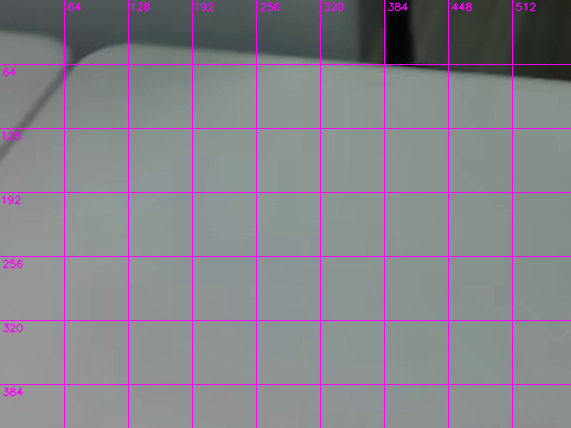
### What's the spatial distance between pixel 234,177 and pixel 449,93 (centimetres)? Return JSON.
{"estimate_cm": 13.0}

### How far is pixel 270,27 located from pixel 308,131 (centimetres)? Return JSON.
{"estimate_cm": 14.8}

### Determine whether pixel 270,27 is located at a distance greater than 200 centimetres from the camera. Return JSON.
{"estimate": false}

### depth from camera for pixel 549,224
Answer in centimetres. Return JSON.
{"estimate_cm": 55.9}

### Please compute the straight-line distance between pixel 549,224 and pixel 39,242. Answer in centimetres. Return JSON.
{"estimate_cm": 23.6}

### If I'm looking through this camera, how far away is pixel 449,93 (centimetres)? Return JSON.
{"estimate_cm": 64.9}

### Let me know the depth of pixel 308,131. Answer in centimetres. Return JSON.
{"estimate_cm": 62.9}

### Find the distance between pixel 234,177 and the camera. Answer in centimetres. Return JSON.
{"estimate_cm": 60.3}

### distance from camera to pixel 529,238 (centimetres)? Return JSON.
{"estimate_cm": 55.3}

